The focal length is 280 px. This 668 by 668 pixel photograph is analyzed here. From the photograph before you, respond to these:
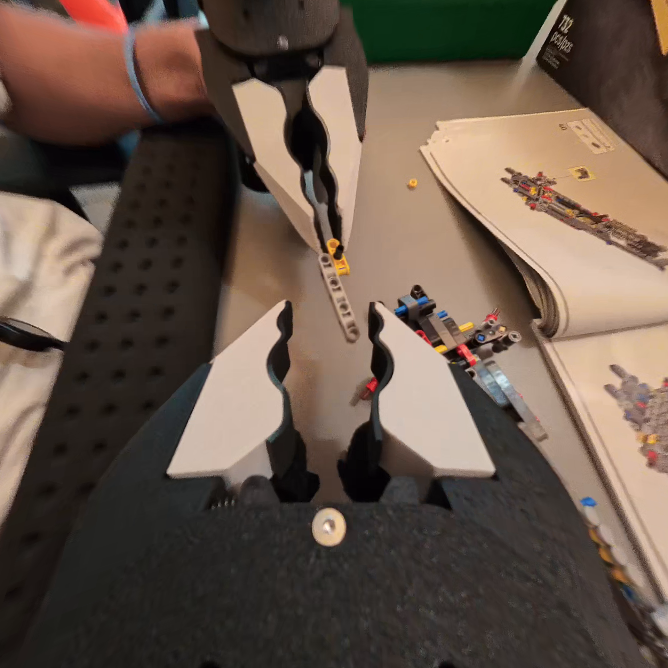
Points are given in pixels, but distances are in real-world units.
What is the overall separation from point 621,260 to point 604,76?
24.5cm

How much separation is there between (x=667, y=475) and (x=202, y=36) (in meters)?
0.366

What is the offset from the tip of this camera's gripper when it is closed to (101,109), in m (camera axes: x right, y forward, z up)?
(-0.211, 0.103, 0.189)

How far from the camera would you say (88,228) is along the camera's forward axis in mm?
303

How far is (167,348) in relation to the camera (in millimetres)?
187

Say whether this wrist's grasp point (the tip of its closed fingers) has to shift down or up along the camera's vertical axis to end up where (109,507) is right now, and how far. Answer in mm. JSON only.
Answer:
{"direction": "down", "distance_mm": 50}

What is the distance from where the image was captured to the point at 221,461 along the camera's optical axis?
64 mm

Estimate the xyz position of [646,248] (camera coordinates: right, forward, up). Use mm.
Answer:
(254, 228, 69)

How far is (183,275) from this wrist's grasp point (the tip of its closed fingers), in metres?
0.128

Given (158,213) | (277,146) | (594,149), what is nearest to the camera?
(277,146)

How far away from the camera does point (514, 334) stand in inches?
7.15

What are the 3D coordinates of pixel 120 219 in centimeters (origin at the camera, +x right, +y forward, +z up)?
(-17.7, 23.2, 9.5)

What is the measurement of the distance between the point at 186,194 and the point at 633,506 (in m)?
0.382

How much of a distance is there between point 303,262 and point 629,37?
0.393 meters

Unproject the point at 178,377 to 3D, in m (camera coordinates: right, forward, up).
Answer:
(-0.099, 0.179, -0.028)

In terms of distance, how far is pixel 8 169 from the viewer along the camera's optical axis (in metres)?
0.308

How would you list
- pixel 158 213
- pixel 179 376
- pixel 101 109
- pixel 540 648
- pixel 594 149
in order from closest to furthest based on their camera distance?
pixel 540 648 → pixel 179 376 → pixel 158 213 → pixel 101 109 → pixel 594 149

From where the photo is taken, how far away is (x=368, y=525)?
50mm

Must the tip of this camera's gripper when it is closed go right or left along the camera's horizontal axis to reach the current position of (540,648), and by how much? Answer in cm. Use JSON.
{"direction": "right", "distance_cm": 2.8}

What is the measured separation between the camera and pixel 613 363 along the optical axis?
19.7 cm

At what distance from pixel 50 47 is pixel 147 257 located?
7.66 inches

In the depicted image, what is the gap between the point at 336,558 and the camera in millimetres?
46

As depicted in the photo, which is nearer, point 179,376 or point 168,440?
point 168,440

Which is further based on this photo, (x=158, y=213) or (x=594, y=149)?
(x=594, y=149)

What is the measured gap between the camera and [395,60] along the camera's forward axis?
0.362 m

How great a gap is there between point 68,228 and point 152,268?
0.155 meters

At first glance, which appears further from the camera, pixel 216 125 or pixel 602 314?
pixel 216 125
